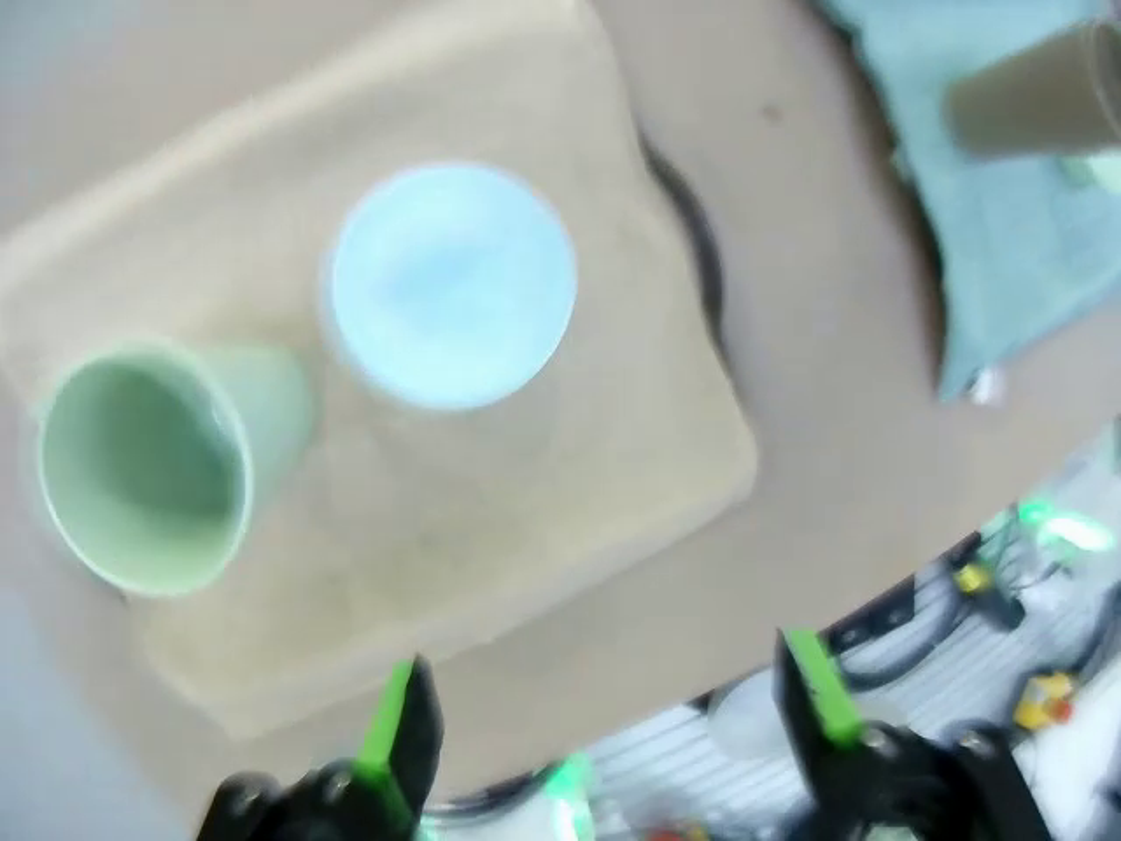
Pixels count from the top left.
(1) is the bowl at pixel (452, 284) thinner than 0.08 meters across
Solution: No.
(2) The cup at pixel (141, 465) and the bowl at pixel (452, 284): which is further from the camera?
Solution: bowl
